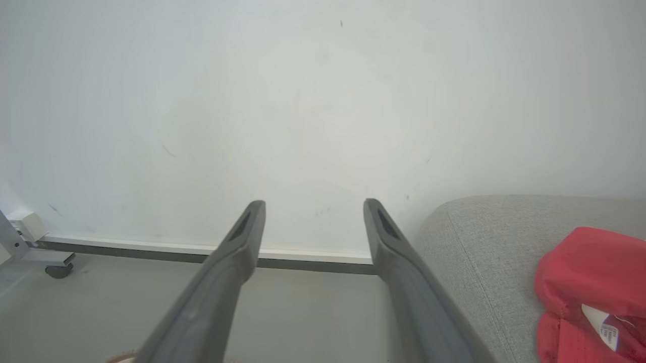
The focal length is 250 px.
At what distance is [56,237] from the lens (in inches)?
28.99

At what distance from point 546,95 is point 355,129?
33.0 centimetres

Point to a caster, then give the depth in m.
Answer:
(56, 269), 0.671 m

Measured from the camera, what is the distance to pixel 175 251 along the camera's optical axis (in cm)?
72.4

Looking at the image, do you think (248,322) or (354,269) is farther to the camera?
(354,269)

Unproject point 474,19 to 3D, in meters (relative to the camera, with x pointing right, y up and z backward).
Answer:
(0.236, 0.249, -0.379)

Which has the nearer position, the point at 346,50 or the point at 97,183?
the point at 346,50

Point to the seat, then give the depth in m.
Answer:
[484, 242], 0.317 m

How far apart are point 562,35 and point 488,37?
0.371 ft

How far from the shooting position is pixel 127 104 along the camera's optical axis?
1.701ft

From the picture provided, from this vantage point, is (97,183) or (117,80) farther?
(97,183)

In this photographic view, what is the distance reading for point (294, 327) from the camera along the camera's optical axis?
0.557m

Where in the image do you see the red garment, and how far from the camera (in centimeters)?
[590,287], 18.9 centimeters

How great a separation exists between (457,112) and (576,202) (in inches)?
8.83

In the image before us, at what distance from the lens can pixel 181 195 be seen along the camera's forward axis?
0.618 meters

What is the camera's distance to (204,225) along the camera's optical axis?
2.159 ft

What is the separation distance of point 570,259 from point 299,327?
0.510 meters

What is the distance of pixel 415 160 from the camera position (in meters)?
0.498

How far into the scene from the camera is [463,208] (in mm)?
387

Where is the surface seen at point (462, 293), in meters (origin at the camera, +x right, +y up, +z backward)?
(0.165, -0.134, -0.290)
